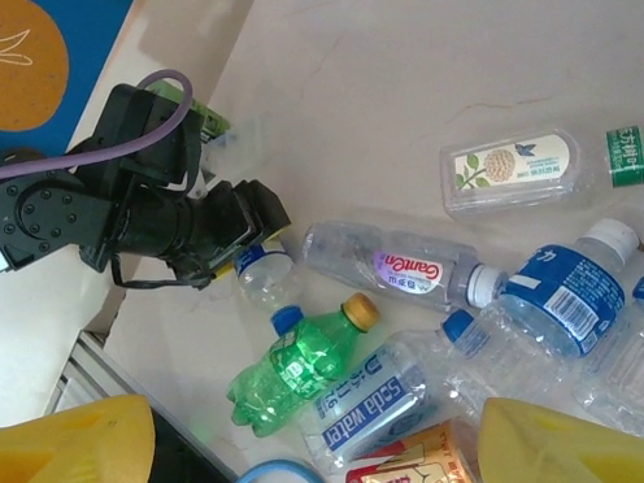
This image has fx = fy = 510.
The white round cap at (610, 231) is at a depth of 33.4 cm.
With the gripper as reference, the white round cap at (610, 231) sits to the right.
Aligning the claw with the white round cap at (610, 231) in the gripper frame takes 19.5 cm right and 7.3 cm down.
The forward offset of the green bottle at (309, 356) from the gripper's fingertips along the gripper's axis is 26.4 cm.
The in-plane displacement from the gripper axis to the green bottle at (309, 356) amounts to 0.4 cm left and 20.4 cm down.
